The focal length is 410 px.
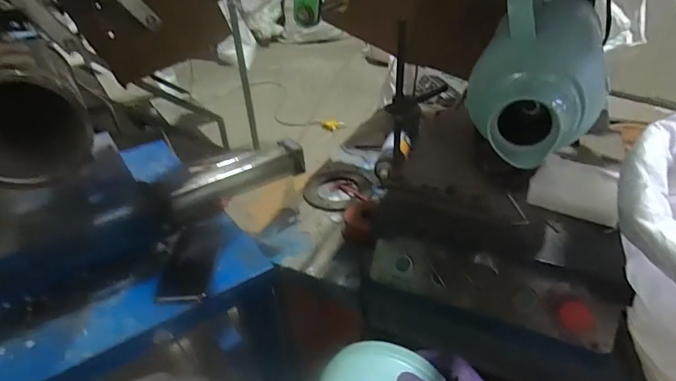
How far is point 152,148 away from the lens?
1.008 m

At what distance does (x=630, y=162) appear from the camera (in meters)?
0.478

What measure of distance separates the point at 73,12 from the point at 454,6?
62.4 cm

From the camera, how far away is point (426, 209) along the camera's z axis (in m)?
0.634

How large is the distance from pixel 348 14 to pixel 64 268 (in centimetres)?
66.5

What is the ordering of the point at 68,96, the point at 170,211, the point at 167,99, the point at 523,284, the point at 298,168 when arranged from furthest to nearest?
the point at 167,99, the point at 298,168, the point at 170,211, the point at 523,284, the point at 68,96

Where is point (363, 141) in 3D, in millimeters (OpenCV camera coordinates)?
(75, -140, 1189)

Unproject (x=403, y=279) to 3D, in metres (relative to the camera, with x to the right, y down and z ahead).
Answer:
(0.103, 0.140, 0.649)

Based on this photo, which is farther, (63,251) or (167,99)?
(167,99)

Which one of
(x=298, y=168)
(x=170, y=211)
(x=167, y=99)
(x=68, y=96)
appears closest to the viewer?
(x=68, y=96)

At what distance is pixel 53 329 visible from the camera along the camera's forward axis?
0.559 metres

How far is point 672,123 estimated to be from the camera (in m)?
0.498

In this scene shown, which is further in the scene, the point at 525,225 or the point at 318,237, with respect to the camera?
the point at 318,237

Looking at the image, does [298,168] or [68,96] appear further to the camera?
[298,168]

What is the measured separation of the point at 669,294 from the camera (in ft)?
1.325

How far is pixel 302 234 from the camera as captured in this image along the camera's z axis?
0.809m

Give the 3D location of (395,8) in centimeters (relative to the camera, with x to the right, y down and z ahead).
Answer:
(11.1, -34.9, 79.0)

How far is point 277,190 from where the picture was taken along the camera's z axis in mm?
811

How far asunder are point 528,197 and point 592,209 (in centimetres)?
8.2

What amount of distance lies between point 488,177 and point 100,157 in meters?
0.664

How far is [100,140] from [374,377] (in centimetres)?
64.6

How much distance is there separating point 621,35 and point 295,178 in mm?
994

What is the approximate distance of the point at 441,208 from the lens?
2.043 ft
